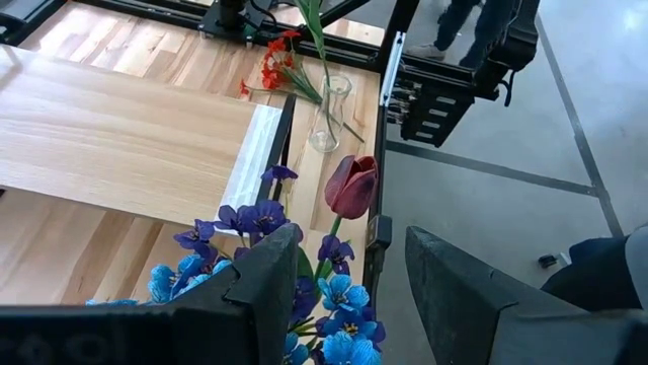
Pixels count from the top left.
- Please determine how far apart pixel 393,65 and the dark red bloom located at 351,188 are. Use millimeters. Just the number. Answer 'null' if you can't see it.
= 552
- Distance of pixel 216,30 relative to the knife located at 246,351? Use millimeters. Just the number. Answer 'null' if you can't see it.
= null
